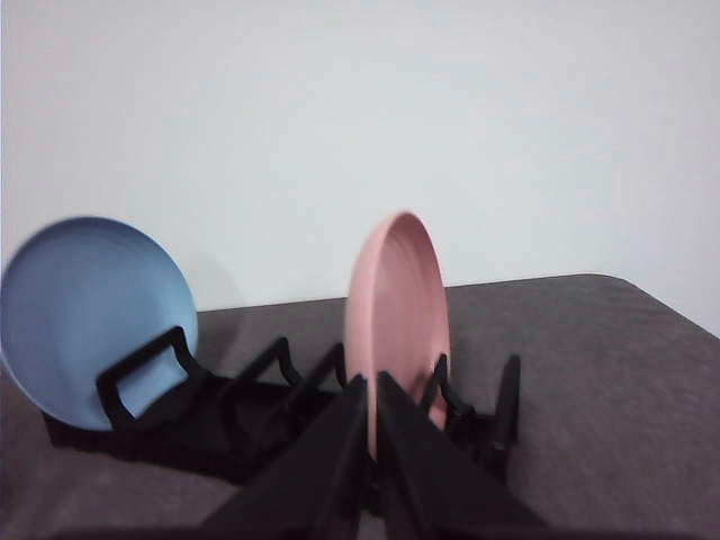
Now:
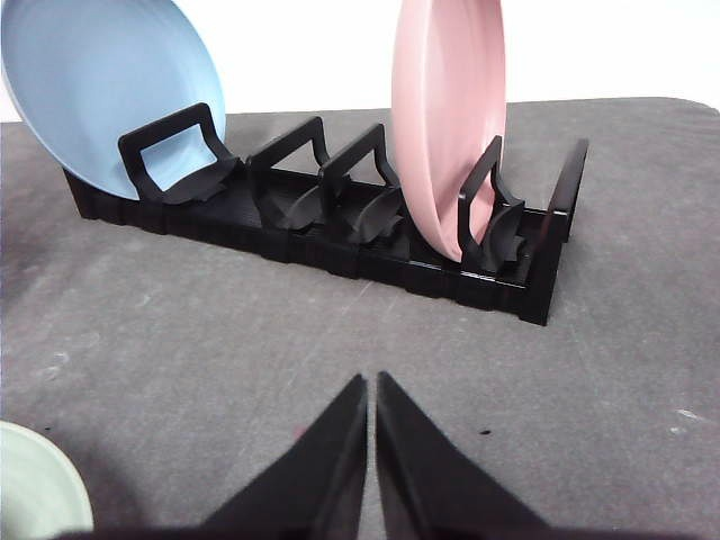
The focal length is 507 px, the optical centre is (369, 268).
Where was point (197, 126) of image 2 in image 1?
[170, 346]
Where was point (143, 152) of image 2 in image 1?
[118, 384]
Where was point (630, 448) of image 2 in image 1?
out of view
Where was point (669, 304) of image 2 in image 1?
[612, 510]
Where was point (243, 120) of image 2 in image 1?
[213, 319]
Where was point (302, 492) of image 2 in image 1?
on the gripper
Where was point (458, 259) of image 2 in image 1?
hidden
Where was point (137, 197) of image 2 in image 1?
[110, 427]
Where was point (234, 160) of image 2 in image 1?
[205, 374]
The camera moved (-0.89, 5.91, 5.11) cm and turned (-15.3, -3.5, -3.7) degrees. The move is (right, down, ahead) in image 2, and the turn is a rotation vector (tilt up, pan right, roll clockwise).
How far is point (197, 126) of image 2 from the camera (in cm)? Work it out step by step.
Same point in image 1: (170, 346)
Lens distortion: small
Corrected for the turn = (170, 346) rotated by (15.3, 3.5, 3.7) degrees = (205, 198)
Disparity in y = 198 - 126 = 72 px
Pixels from centre = 198 - 268 = -70 px
Depth = (focal length * move down - pixels from centre * move ahead) / disparity = (507 * 5.91 - (-70) * 5.11) / 72 = (2996.37 - (-357.7)) / 72 = 3354.07 / 72 = 46.6 cm
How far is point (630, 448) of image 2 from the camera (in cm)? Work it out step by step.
Same point in image 1: out of view, so can't triangulate
Depth: about 24.3 cm
